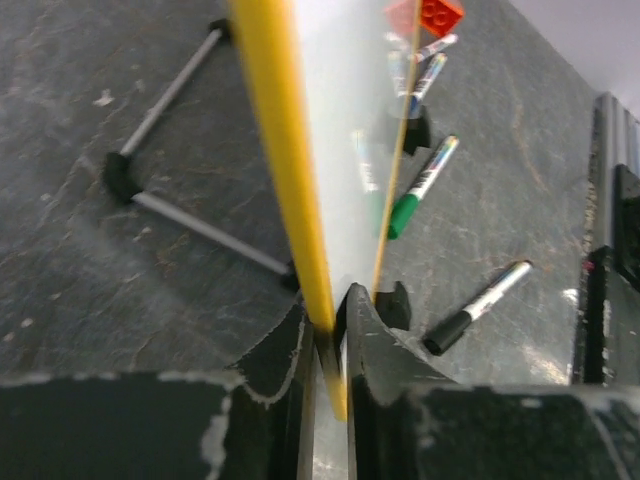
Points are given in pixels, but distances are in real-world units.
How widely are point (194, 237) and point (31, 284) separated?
70mm

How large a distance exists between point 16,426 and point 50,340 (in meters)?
0.160

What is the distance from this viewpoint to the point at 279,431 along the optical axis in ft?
0.144

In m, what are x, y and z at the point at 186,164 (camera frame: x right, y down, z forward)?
(-0.071, -0.040, 0.233)

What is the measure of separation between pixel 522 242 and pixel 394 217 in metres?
0.147

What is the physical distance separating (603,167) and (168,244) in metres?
0.546

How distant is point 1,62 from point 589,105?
674 mm

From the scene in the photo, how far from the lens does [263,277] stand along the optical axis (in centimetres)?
22.6

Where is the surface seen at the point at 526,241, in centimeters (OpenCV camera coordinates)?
(17.8, 0.1, 36.5)

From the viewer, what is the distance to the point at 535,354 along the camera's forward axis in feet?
1.008

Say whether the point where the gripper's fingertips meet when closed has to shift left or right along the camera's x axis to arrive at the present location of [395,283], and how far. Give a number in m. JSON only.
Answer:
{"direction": "right", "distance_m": 0.040}

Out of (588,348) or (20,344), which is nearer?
(20,344)

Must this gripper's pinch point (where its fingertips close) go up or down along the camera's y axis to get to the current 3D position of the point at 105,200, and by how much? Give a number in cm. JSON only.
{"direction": "up", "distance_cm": 3.7}

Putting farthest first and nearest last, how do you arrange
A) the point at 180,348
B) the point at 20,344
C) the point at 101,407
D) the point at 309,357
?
the point at 180,348, the point at 20,344, the point at 309,357, the point at 101,407

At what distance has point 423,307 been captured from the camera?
272 millimetres

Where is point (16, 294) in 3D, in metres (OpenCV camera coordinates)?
(-0.117, 0.021, 0.170)

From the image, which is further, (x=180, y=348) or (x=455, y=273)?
(x=455, y=273)

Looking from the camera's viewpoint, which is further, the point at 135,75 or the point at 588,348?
the point at 588,348

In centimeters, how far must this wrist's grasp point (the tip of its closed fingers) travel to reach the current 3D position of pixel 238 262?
8.6

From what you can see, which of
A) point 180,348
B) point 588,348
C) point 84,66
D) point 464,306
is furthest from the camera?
point 588,348

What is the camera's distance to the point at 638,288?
0.425 m

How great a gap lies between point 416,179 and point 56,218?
9.00 inches

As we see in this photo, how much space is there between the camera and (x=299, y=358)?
8.6 cm

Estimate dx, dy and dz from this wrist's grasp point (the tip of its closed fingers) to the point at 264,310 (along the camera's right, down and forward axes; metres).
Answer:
(-0.031, 0.016, 0.069)

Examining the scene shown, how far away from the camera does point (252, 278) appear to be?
0.730ft

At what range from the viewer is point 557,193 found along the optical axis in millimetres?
433

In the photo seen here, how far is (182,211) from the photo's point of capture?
219mm
